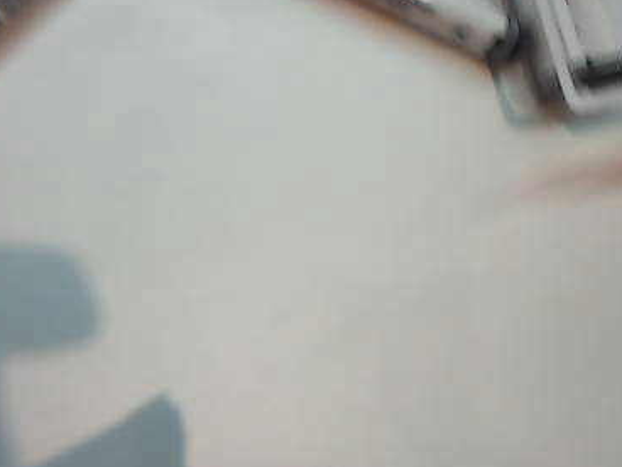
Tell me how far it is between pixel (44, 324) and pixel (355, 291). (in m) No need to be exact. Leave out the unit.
0.08
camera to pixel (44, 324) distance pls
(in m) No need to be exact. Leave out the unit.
0.21
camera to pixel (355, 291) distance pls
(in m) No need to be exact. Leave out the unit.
0.23
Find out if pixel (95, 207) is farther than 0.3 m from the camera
No.
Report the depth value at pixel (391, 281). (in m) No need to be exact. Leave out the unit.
0.23
